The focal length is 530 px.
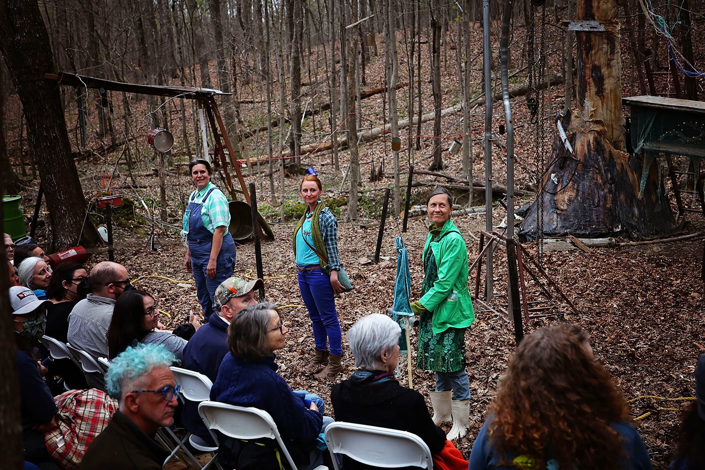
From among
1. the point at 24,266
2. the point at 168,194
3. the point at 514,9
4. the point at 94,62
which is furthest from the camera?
the point at 514,9

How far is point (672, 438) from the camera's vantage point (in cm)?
369

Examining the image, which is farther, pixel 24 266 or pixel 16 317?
pixel 24 266

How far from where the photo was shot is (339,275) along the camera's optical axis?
4.88 meters

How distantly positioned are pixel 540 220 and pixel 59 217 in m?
8.06

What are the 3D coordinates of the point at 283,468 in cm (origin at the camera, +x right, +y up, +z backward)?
(-37, -126, -288)

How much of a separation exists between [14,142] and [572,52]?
1558 centimetres

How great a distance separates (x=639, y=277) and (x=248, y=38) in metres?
12.5

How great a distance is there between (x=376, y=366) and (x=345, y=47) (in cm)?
1231

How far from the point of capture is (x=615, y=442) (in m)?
1.82

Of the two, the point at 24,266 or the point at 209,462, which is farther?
the point at 24,266

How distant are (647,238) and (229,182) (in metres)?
6.97

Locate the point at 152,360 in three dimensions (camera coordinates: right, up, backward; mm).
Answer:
(-913, -571, -2438)

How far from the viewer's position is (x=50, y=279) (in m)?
4.65

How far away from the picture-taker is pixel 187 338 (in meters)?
4.21

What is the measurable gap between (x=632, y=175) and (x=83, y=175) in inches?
591

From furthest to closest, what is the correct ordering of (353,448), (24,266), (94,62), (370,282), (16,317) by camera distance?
1. (94,62)
2. (370,282)
3. (24,266)
4. (16,317)
5. (353,448)

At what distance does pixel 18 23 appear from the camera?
851cm

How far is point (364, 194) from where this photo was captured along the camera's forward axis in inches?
510

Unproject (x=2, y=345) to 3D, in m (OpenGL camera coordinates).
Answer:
(-0.85, -0.27, -1.30)

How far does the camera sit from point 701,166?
11.4 m

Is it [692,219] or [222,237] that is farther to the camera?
[692,219]

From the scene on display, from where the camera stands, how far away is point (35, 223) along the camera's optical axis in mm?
9641
